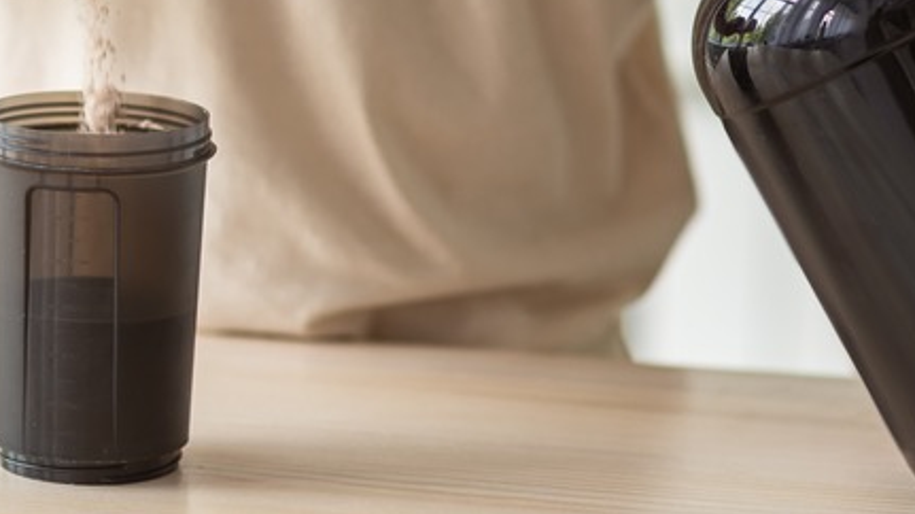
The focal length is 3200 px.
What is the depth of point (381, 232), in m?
1.64
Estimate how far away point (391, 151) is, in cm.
162.5
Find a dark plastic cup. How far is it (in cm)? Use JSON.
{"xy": [94, 283], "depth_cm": 130.4}
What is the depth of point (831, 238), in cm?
126.1
